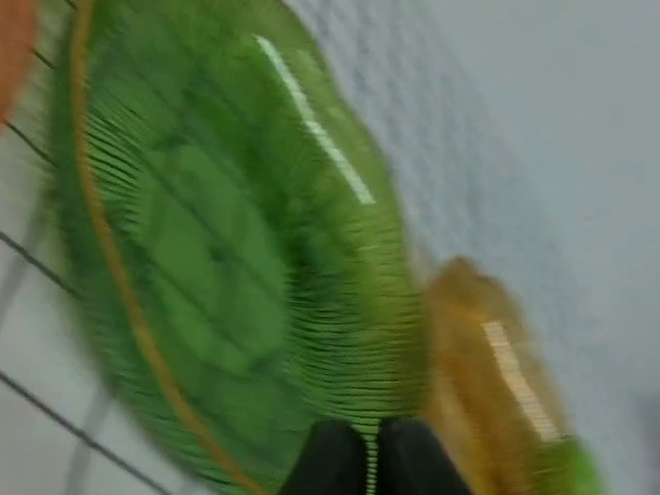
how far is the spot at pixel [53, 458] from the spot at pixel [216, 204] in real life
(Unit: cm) 15.7
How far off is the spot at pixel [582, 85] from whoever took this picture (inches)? 33.9
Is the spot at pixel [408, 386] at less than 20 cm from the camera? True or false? False
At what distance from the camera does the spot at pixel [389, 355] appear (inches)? 18.3
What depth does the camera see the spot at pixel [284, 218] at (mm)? 471
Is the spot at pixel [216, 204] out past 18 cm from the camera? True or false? True
